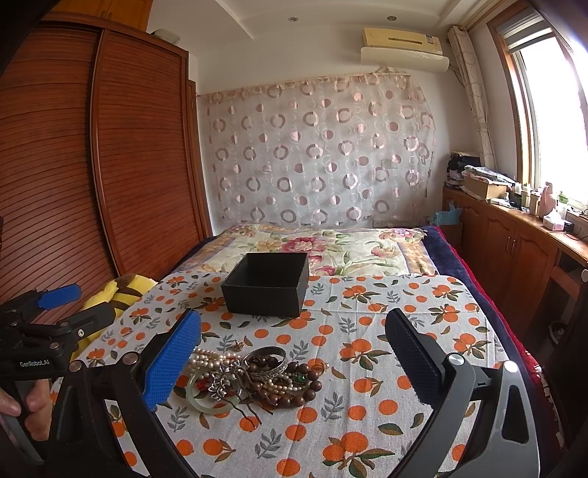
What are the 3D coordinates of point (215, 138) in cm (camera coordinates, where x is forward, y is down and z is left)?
(209.8, -115.4, 81.8)

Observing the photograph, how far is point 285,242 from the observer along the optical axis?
1390 millimetres

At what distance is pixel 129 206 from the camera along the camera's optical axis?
0.839 meters

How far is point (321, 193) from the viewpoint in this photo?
214.0 centimetres

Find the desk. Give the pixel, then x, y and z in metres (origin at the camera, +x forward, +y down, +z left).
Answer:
[386, 423], at (0.164, 0.178, -0.095)

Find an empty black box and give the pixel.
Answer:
(266,285)

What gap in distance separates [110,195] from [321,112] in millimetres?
1847

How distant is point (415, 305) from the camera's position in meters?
0.330

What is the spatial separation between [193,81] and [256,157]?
121.2 centimetres

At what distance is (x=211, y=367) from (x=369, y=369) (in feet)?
0.631

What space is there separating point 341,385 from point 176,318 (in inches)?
11.88

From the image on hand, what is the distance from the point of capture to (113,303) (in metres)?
0.518

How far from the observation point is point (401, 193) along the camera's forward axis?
1950 millimetres

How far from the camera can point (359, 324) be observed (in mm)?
315

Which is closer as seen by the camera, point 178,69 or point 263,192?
point 178,69

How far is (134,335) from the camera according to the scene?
309 mm

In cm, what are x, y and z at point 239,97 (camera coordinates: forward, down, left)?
(189.1, -153.5, 54.5)

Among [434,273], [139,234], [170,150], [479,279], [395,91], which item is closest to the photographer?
[434,273]

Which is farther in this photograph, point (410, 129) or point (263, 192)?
point (263, 192)
